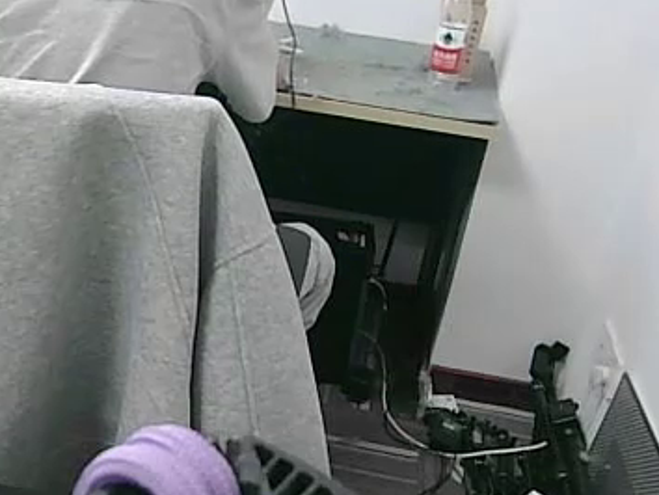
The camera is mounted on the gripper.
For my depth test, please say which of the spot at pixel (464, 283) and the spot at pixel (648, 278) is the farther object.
The spot at pixel (464, 283)
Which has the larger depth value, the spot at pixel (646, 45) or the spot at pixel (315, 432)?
The spot at pixel (646, 45)
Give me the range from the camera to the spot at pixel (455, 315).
1.9 metres
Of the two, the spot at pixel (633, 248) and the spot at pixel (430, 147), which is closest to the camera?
The spot at pixel (633, 248)
